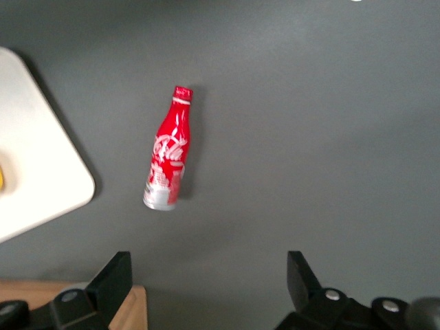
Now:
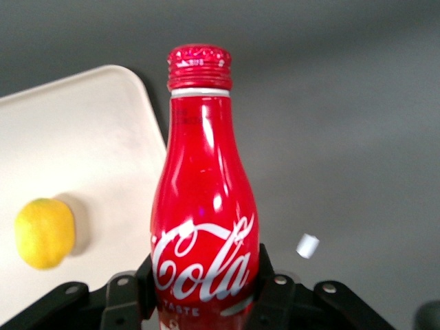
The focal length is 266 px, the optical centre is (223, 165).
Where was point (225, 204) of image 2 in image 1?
moved
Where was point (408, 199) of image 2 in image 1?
[248, 123]
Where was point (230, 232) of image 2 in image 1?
moved
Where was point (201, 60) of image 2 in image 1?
moved
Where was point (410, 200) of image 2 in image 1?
[250, 124]
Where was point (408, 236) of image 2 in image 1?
[256, 155]
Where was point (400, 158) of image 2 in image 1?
[233, 90]
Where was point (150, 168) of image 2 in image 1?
[44, 123]
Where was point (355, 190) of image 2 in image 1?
[201, 121]
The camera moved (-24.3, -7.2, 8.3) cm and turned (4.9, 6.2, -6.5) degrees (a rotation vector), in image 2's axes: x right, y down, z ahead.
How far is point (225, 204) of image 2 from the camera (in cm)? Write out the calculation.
In image 1: it moved, so can't triangulate
Depth ~ 10.3 cm
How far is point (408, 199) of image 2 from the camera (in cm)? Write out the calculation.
In image 1: (248, 123)
Lens distortion: small
Corrected for the turn = (248, 123) rotated by (-4.9, -6.2, 6.5) degrees = (222, 148)
Parallax in x = 222 - 408 = -186 px
Pixels from centre = 222 - 223 = -1 px
Depth = (focal length * move right - pixels from centre * move ahead) / parallax = (266 * (-24.3) - (-1) * 8.3) / (-186) = (-6463.8 - (-8.3)) / (-186) = -6455.5 / (-186) = 34.7 cm
